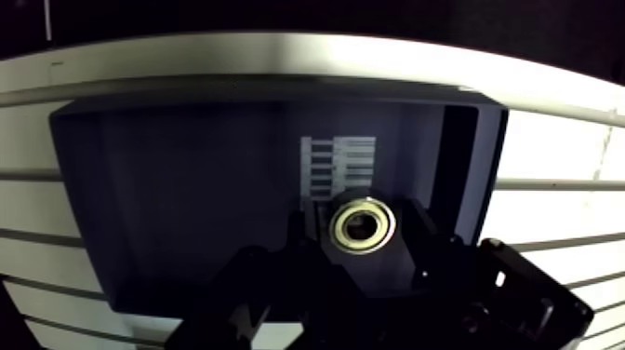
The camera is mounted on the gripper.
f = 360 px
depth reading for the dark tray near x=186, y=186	17.9 cm
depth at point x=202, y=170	17.5 cm
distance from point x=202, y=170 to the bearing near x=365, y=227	8.8 cm
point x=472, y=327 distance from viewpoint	7.8 cm
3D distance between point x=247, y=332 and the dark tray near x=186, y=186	9.5 cm
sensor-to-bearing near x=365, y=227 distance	18.1 cm
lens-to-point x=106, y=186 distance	17.3 cm
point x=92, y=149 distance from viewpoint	16.0 cm
